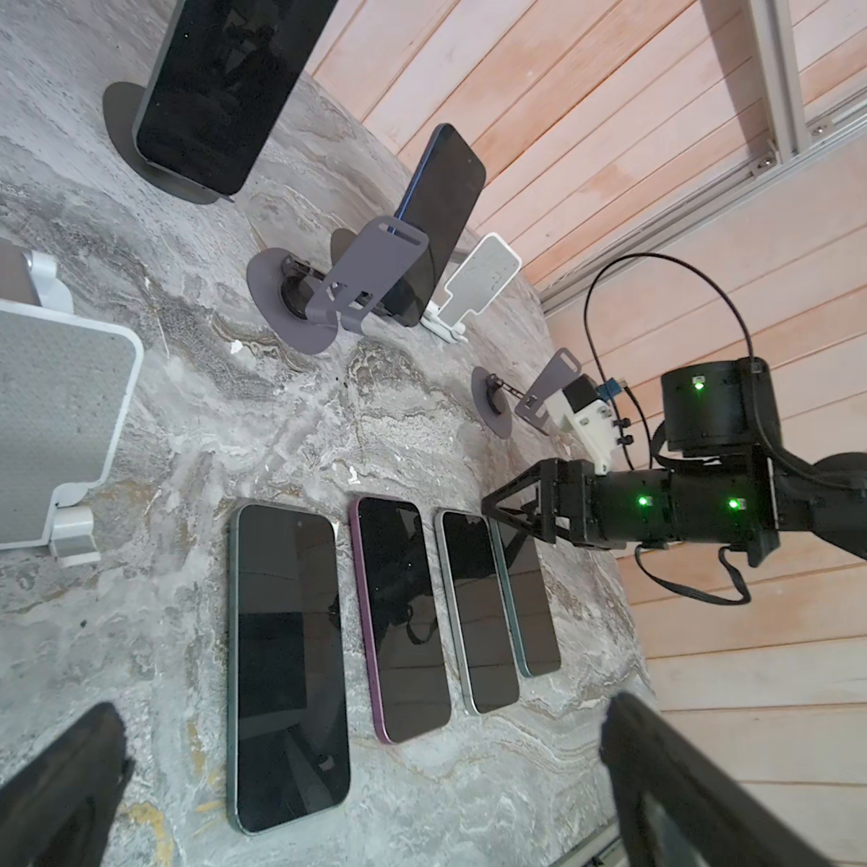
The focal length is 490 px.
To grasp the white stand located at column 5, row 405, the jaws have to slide left.
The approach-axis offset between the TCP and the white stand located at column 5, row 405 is 3.5 in.
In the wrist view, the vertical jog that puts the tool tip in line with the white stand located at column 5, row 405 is 1.1 in up.
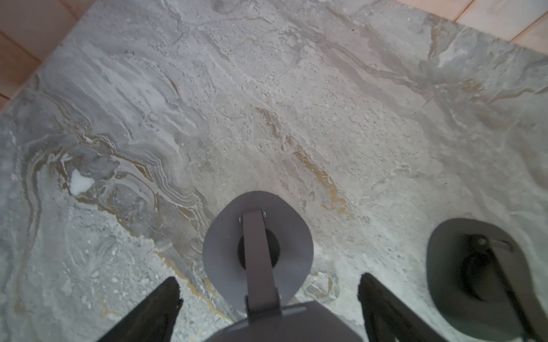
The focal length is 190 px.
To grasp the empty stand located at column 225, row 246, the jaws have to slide left.
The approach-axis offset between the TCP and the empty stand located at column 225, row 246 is 2.1 in.
